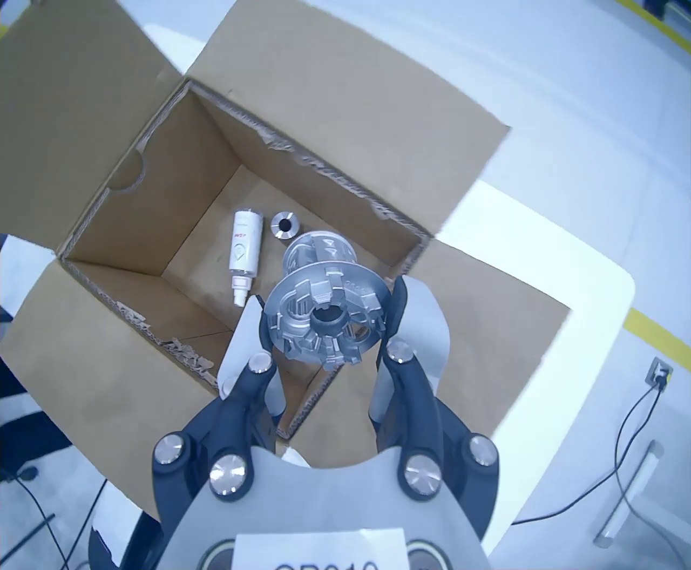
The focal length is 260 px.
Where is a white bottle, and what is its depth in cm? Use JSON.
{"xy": [246, 244], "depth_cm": 37.0}
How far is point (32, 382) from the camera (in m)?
0.251
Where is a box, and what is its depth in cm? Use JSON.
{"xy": [303, 91], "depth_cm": 26.5}
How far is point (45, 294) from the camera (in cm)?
26.0
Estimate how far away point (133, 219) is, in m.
0.315
